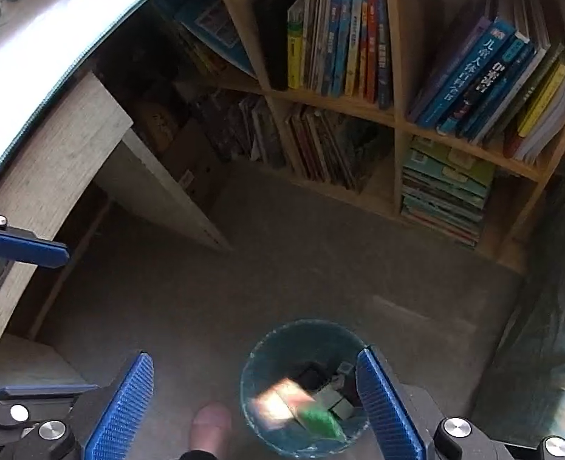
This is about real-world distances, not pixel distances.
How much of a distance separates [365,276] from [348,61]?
523 mm

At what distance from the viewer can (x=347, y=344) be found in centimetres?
65.4

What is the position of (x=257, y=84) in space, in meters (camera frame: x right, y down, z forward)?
(-0.051, -0.320, 0.774)

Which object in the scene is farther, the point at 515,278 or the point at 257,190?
the point at 257,190

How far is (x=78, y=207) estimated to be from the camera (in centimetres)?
106.5

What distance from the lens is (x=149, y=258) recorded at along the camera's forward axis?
3.533ft

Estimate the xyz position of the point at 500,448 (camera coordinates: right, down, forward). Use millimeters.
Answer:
(56, 52, 69)

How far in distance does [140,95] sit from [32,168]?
54.0 centimetres

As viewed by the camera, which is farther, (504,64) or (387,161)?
(387,161)

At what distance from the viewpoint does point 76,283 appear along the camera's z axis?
109.5cm

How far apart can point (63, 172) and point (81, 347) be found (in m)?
0.78

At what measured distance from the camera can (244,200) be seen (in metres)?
1.10

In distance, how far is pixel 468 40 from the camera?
426 mm

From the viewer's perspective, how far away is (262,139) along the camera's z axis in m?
0.99

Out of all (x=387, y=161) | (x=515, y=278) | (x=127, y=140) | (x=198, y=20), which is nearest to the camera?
(x=127, y=140)

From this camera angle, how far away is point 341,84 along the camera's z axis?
2.205 ft

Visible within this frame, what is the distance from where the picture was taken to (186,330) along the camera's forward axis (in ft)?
3.13

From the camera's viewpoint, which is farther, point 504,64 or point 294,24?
point 294,24

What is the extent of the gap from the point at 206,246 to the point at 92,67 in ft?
2.27

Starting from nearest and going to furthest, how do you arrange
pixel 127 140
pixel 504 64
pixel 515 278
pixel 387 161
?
1. pixel 504 64
2. pixel 127 140
3. pixel 515 278
4. pixel 387 161

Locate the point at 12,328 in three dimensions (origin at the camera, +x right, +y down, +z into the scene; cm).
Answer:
(-85.6, 29.9, 92.6)

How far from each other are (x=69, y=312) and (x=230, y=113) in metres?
0.81

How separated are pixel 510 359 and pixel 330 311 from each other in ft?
1.47
